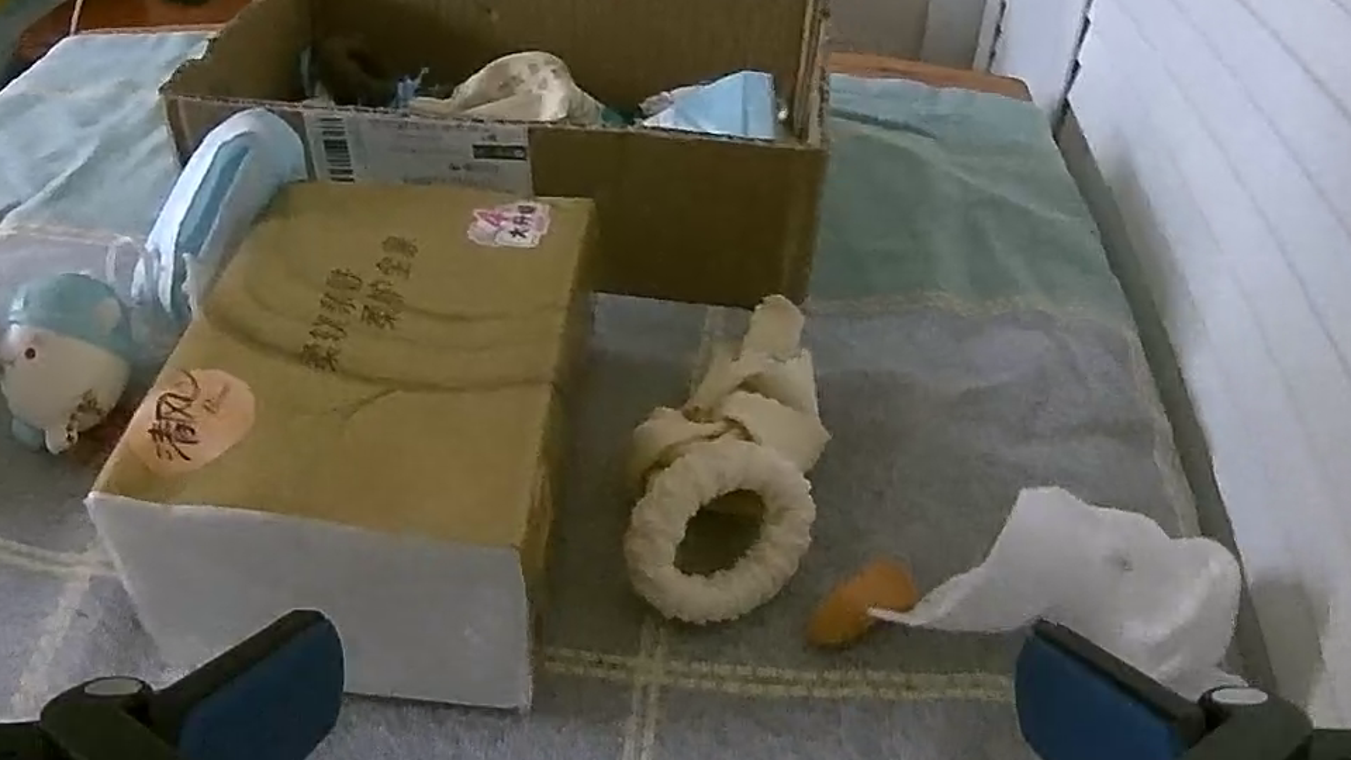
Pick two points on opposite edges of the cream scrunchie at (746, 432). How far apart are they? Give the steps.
Actual size ≈ 4.6 cm
Opposite edges: (631, 442), (808, 473)
Size in pixels = √((808 - 631)² + (473 - 442)²) = 180 px
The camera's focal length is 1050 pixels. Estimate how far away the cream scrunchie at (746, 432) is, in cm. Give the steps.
Distance from the camera = focal length · actual size / size in pixels = 1050 · 4.6 / 180 = 26.8 cm
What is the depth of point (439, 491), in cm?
20.2
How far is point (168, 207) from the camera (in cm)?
28.5
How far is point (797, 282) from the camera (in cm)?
33.9
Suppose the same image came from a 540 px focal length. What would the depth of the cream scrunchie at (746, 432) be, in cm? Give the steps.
Distance from the camera = focal length · actual size / size in pixels = 540 · 4.6 / 180 = 13.8 cm
